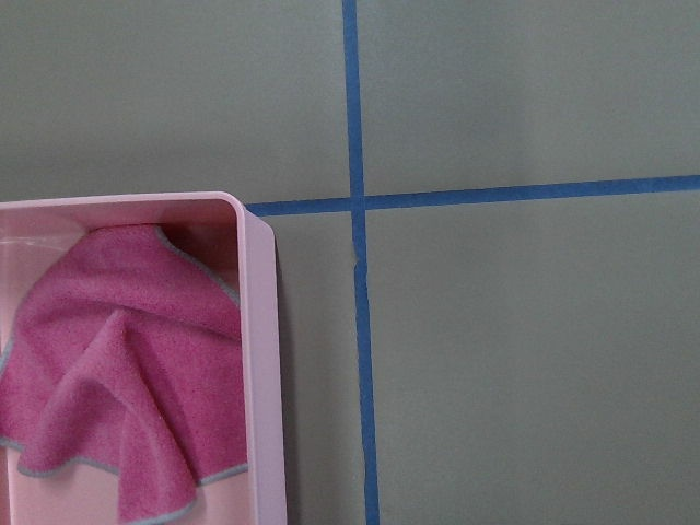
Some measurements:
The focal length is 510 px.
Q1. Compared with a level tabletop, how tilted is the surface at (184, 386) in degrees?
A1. 2

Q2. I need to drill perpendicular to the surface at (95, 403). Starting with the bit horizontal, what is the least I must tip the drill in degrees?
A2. 48

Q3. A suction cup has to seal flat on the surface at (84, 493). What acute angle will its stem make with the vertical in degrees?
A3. 4

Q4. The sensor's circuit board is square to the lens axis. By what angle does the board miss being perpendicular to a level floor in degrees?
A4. 85

